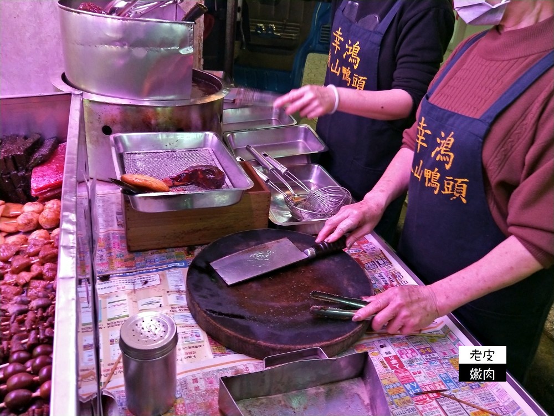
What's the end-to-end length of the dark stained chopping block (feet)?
1.2ft

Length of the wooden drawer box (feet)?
1.1ft

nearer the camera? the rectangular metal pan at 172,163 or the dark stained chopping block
the dark stained chopping block

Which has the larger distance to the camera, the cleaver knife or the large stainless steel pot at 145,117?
the large stainless steel pot

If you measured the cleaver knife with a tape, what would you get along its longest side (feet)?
1.0ft

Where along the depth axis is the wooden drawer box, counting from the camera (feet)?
4.7ft

